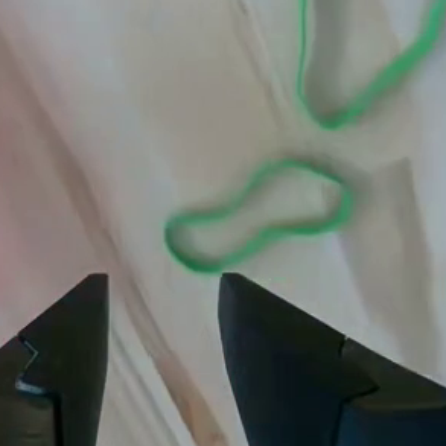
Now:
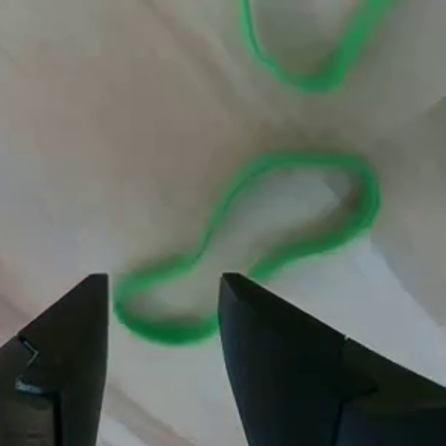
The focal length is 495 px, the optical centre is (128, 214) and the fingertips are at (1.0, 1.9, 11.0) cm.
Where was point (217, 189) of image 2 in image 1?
[252, 172]
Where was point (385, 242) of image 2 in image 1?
[347, 241]
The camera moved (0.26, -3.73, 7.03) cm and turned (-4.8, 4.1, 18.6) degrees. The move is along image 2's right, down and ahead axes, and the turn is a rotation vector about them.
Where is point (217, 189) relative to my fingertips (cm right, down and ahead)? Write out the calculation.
In image 1: (252, 172)
Lens distortion: small
Without the rotation = (252, 172) rotated by (4.8, -4.1, -18.6) degrees = (191, 100)
Shift in y = 100 - 189 = -89 px
Pixels from centre = 100 - 214 = -114 px
Depth = (focal length × move down - pixels from centre × move ahead) / shift = (495 × (-3.73) - (-114) × 7.03) / (-89) = (-1846.35 - (-801.42)) / (-89) = -1044.93 / (-89) = 11.7 cm
Right of the camera = (x - centre x) × depth / focal length = (217 - 128) × 11.7 / 495 = 2.1 cm
Down from the camera = (y - centre y) × depth / focal length = (189 - 214) × 11.7 / 495 = -0.6 cm
Offset = (right, down, depth) - fingertips = (2.1, -0.6, 11.7) - (1.0, 1.9, 11.0) = (1.1, -2.5, 0.7) cm
Between the fingers? no
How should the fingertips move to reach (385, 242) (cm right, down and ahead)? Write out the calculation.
In image 1: (347, 241)
Lens distortion: small
Without the rotation = (347, 241) rotated by (4.8, -4.1, -18.6) degrees = (298, 136)
Shift in y = 136 - 242 = -106 px
Pixels from centre = 136 - 214 = -78 px
Depth = (focal length × move down - pixels from centre × move ahead) / shift = (495 × (-3.73) - (-78) × 7.03) / (-106) = (-1846.35 - (-548.34)) / (-106) = -1298.01 / (-106) = 12.2 cm
Right of the camera = (x - centre x) × depth / focal length = (385 - 128) × 12.2 / 495 = 6.3 cm
Down from the camera = (y - centre y) × depth / focal length = (242 - 214) × 12.2 / 495 = 0.7 cm
Offset = (right, down, depth) - fingertips = (6.3, 0.7, 12.2) - (1.0, 1.9, 11.0) = (5.3, -1.2, 1.2) cm
Between the fingers? no
